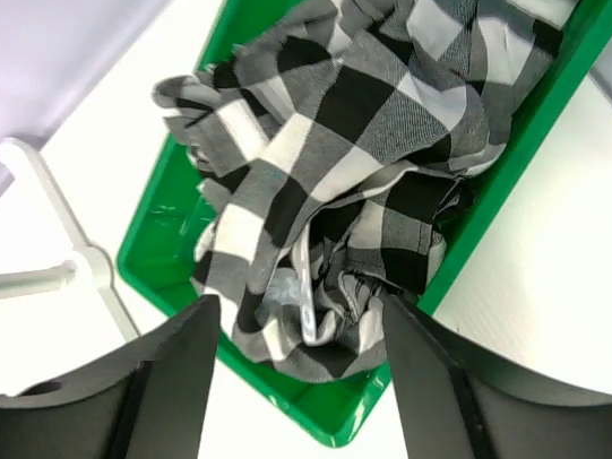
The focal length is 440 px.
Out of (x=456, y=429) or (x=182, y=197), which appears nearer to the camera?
(x=456, y=429)

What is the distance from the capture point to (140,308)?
17.78 inches

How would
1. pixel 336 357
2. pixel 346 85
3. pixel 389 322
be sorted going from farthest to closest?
pixel 336 357, pixel 346 85, pixel 389 322

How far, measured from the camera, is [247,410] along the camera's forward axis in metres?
0.40

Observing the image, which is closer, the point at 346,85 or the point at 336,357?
the point at 346,85

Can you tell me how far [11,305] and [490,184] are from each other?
557 millimetres

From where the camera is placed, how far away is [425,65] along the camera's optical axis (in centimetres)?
25.5

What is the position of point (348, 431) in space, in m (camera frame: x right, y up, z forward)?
(0.029, -0.137, 0.295)

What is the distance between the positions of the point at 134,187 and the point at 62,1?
17.6cm

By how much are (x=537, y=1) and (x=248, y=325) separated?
0.914 ft

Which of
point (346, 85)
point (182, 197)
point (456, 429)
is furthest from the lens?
point (182, 197)

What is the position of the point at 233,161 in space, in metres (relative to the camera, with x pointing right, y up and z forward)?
(-0.048, 0.045, 0.294)

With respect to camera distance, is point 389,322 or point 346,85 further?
point 346,85

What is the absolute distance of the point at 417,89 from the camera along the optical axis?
23.7 cm

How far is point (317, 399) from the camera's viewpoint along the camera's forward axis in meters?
0.32

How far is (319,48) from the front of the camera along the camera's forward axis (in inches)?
11.60

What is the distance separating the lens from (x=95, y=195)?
477mm

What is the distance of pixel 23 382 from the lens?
0.53 m

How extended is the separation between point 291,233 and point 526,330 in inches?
7.39

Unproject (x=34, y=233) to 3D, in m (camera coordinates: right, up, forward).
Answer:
(-0.320, -0.005, 0.517)

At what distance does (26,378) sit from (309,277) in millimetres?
462

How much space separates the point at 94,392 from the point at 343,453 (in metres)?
0.34

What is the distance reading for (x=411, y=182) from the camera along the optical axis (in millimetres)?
255
